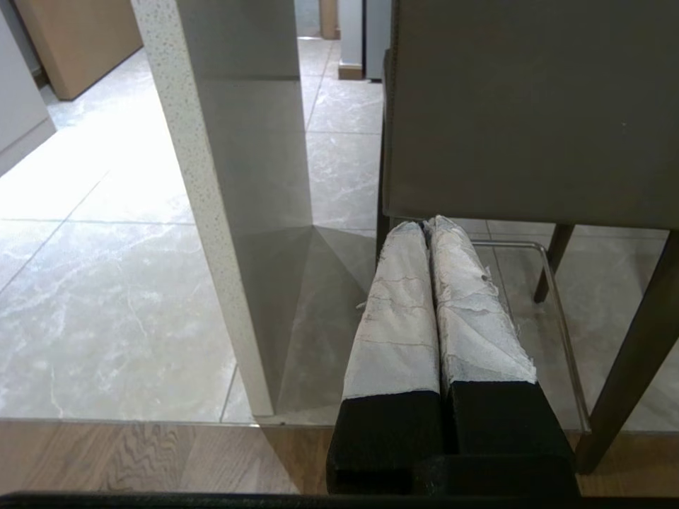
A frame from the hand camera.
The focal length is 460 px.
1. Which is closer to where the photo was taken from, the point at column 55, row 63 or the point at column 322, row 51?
The nearer one is the point at column 55, row 63.
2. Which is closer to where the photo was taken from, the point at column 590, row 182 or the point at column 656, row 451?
The nearer one is the point at column 590, row 182.
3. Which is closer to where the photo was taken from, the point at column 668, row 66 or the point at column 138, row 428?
The nearer one is the point at column 668, row 66.
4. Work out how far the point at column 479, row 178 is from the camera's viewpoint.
That's 42.2 cm.
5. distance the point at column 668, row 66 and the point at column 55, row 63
About 218.5 cm apart.
